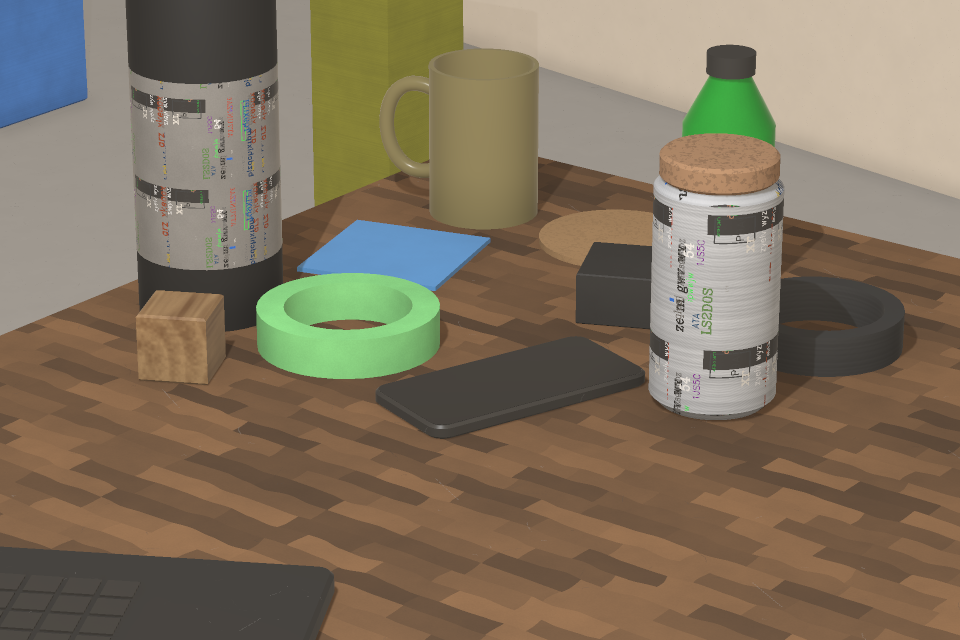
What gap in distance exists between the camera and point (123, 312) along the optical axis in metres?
1.768

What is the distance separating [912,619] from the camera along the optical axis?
55.04 inches

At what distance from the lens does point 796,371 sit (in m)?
1.678

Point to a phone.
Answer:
[509,386]

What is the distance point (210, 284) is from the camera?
1.726m

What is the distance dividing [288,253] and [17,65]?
3.154m

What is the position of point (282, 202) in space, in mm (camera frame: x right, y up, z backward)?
(-311, 185, -4583)

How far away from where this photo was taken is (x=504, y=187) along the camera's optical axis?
1.897 meters

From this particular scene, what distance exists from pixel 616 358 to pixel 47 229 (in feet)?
9.479

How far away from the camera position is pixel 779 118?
15.919 ft

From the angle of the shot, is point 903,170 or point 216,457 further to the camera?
point 903,170

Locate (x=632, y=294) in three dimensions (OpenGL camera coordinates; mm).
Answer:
(91, 15, -1737)

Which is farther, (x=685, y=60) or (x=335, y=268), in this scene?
(x=685, y=60)

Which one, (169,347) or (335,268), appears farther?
(335,268)

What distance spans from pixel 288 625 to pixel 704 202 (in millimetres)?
358

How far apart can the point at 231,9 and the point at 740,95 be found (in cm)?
31.5

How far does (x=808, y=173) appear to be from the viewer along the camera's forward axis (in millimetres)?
4717

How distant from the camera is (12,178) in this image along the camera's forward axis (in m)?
4.689
